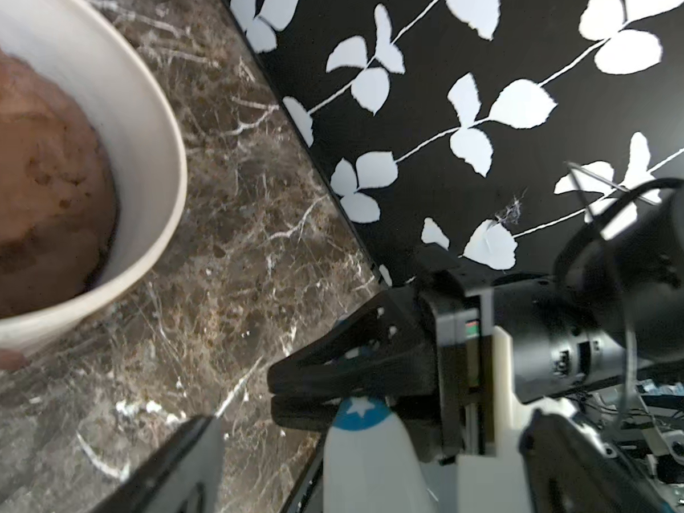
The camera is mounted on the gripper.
Q: my fingertips and the cream ceramic pot at (105, 75): how far apart?
[a] 20.6 inches
[b] 10.6 inches
A: b
